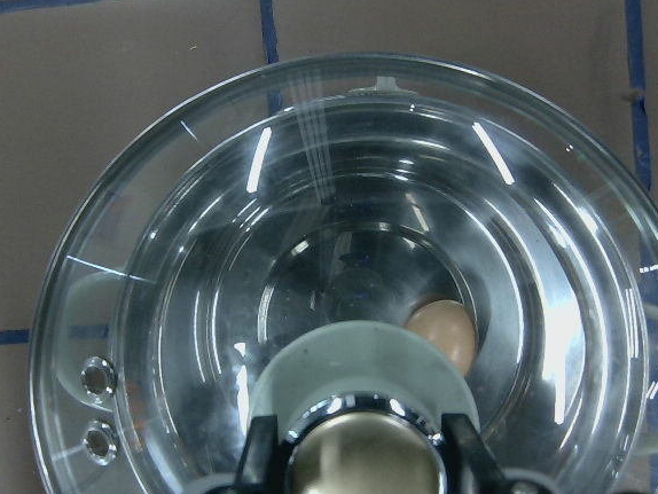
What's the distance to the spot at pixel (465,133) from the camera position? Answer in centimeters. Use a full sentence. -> The camera sees the spot at pixel (465,133) at a depth of 20.7 cm.
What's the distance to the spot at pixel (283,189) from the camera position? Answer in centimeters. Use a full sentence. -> The camera sees the spot at pixel (283,189) at a depth of 24.3 cm.
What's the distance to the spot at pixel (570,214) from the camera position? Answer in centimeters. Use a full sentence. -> The camera sees the spot at pixel (570,214) at a depth of 20.6 cm.
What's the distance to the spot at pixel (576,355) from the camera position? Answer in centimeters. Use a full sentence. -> The camera sees the spot at pixel (576,355) at a depth of 23.0 cm.
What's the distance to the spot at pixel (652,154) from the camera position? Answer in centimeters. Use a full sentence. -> The camera sees the spot at pixel (652,154) at a depth of 35.1 cm.
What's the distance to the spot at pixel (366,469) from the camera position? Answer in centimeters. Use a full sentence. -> The camera sees the spot at pixel (366,469) at a depth of 13.1 cm.
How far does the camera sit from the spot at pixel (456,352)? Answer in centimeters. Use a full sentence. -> The camera is separated from the spot at pixel (456,352) by 28.4 cm.
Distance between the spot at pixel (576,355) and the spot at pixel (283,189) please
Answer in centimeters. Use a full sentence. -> From the spot at pixel (576,355) to the spot at pixel (283,189) it is 14.8 cm.
